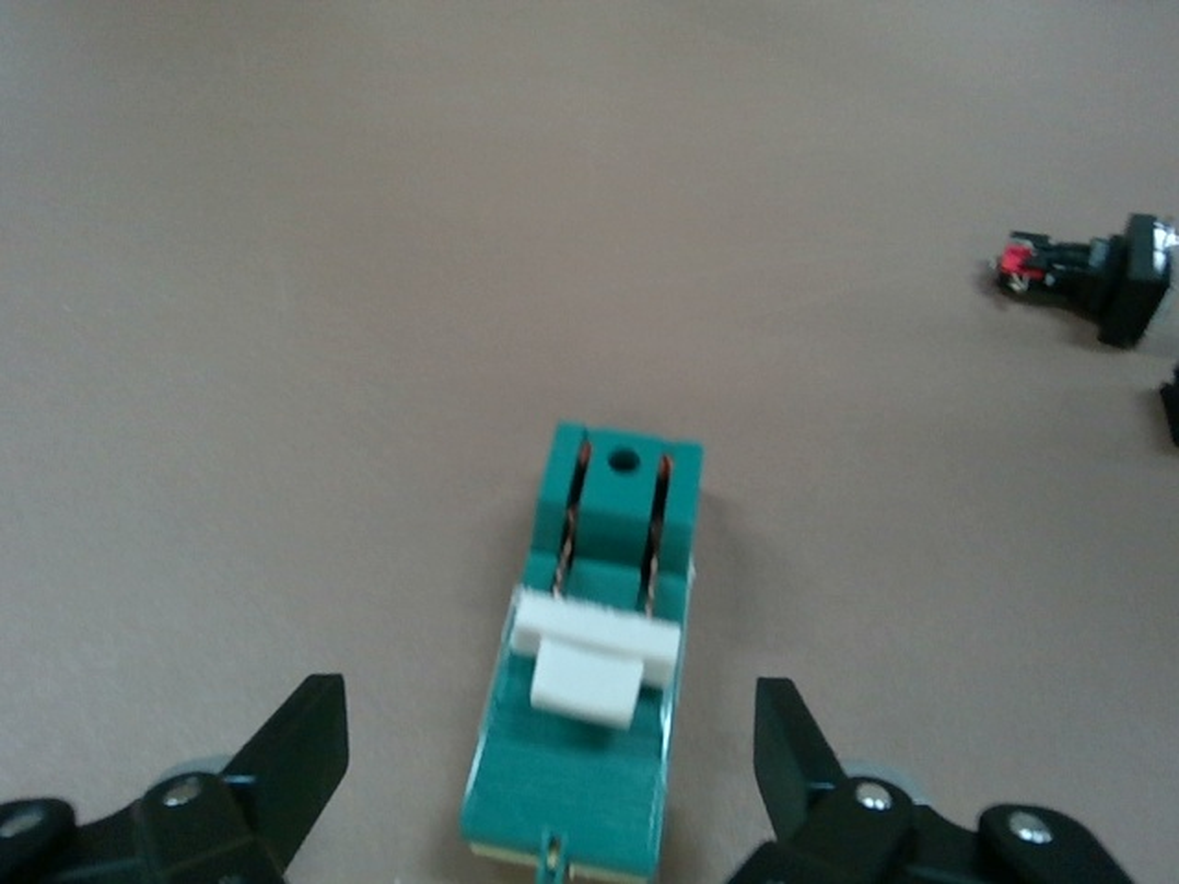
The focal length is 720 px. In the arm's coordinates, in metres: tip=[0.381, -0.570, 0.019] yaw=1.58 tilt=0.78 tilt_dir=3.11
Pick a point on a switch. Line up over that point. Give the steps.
Switch: at (594, 739)
Where the gripper would land: (550, 719)
Gap right in the picture ≈ 0.010 m
Gap up in the picture ≈ -0.004 m
Picture right, in the arm's axes = (cos(yaw), sin(yaw)) = (cos(1.58), sin(1.58)) = (-0.009, 1.000)
Picture up, in the arm's axes = (-sin(yaw), cos(yaw)) = (-1.000, -0.009)
Move = gap right × picture right + gap up × picture up = 0.010 × (-0.009, 1.000) + (-0.004) × (-1.000, -0.009) = (0.004, 0.010) m
Goal = tip + move = (0.381, -0.570) + (0.004, 0.010) = (0.385, -0.560) m
Distance to move = √(0.004² + 0.010²) = 0.011 m
Lined up already (within 0.02 m)? 0.011 < 0.02, so yes
